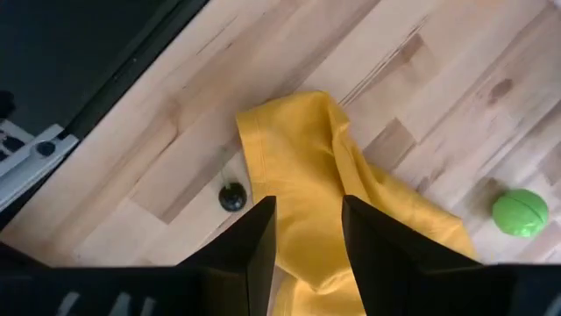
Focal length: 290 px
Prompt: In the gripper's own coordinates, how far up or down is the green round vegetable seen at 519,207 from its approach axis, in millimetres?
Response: down 97 mm

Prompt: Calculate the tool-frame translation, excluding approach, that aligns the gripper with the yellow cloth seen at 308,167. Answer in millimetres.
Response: right 9 mm, down 38 mm

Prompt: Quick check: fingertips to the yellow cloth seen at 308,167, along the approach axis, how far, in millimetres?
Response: 133 mm

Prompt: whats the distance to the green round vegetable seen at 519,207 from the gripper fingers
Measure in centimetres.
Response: 30.2 cm

